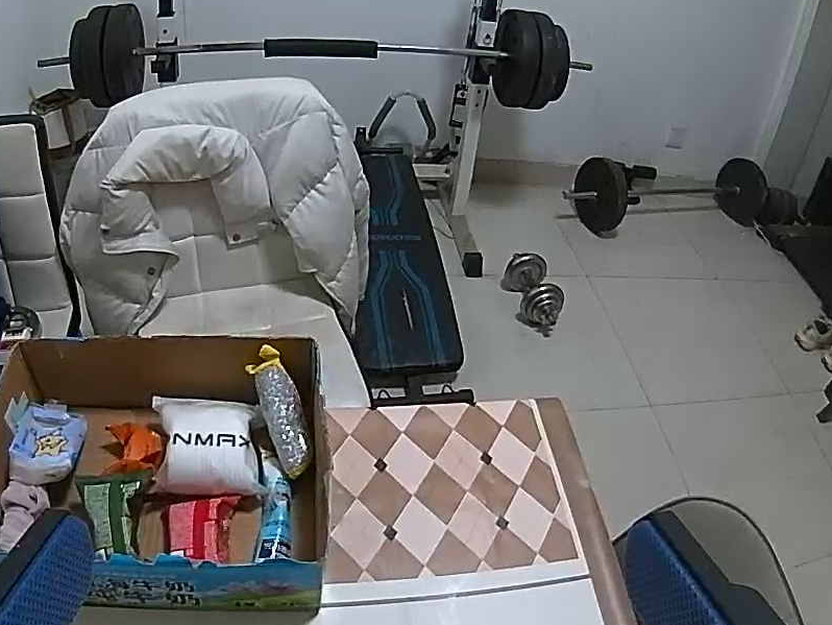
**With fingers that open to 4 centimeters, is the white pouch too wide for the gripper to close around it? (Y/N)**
Y

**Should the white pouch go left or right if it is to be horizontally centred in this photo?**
right

